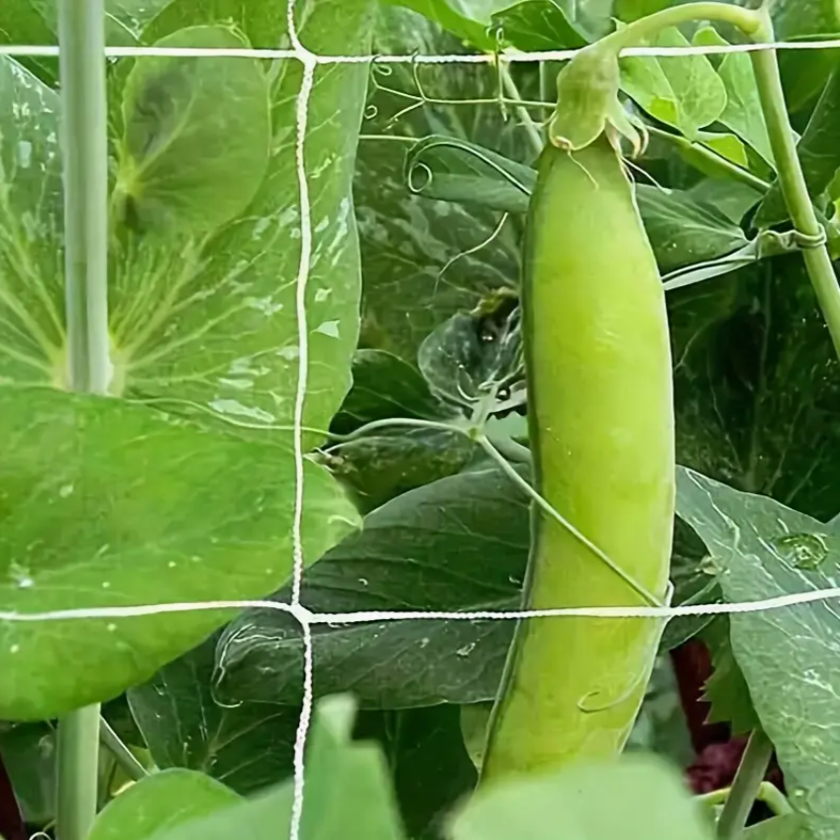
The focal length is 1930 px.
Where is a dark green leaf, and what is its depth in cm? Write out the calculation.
Position in the image: (399, 574)
Edge pixels: (221, 700), (526, 530)
Size in the image = √((526 - 221)² + (700 - 530)²) = 349 px
Real size ≈ 4.8 cm
Distance from the camera = focal length · real size / size in the image = 1930 · 4.8 / 349 = 26.5 cm
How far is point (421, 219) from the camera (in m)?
0.29
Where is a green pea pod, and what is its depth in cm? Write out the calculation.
Position in the image: (591, 466)
Edge pixels: (577, 758), (606, 139)
Size in the image = √((606 - 577)² + (758 - 139)²) = 620 px
Real size ≈ 7.0 cm
Distance from the camera = focal length · real size / size in the image = 1930 · 7.0 / 620 = 21.8 cm
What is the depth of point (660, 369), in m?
0.22
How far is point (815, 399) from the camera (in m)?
0.28
